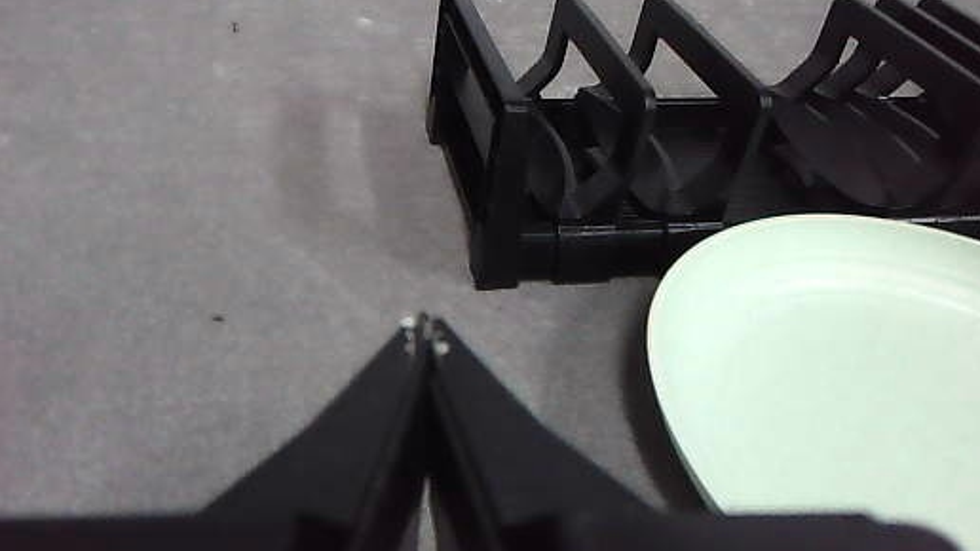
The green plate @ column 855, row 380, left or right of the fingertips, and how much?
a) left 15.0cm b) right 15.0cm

b

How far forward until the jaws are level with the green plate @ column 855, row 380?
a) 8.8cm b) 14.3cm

b

